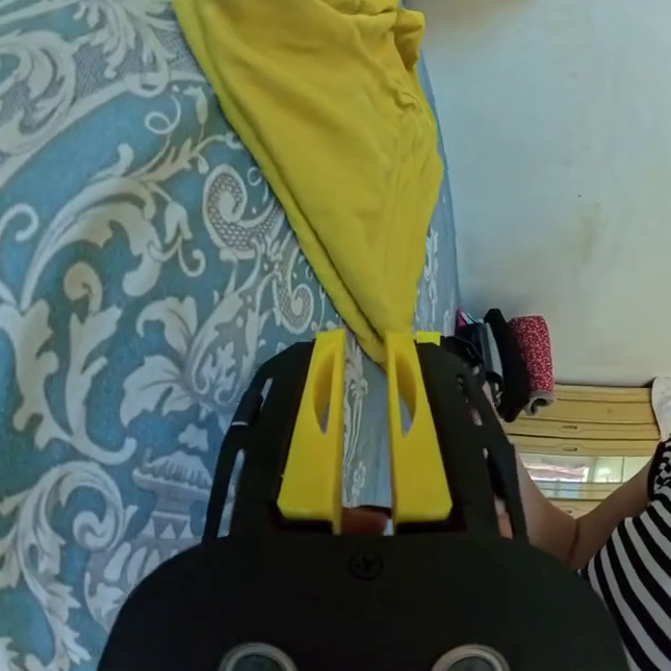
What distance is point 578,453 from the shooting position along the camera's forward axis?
1.26 meters

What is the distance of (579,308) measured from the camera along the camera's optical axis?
3.182ft

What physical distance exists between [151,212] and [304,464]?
9.8cm

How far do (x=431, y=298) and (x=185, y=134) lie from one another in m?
0.56

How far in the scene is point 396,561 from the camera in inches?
1.77

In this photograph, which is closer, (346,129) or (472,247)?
(346,129)

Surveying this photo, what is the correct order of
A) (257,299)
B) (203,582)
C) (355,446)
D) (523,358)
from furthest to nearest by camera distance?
1. (523,358)
2. (355,446)
3. (257,299)
4. (203,582)

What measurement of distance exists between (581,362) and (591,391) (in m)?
0.36

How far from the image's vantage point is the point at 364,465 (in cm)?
29.2

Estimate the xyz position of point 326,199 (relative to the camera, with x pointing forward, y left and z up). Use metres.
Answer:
(0.171, 0.007, 0.085)

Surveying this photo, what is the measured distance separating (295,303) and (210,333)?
2.61 inches

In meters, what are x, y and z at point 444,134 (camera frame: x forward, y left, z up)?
(0.643, -0.281, 0.544)

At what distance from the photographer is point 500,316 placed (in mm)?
1025

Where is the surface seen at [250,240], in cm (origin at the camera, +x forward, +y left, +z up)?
(13.8, 4.3, 4.7)

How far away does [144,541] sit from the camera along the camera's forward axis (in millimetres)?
82

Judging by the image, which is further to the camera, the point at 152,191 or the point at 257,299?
the point at 257,299

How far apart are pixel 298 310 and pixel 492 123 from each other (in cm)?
78.1

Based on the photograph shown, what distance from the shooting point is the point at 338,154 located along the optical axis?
0.601ft

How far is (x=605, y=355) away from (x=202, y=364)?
5.979ft

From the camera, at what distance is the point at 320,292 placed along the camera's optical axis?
0.20m

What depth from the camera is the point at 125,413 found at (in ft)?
0.28

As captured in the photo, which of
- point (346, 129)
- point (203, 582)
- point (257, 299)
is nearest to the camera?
point (203, 582)

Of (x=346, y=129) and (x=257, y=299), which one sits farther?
(x=346, y=129)
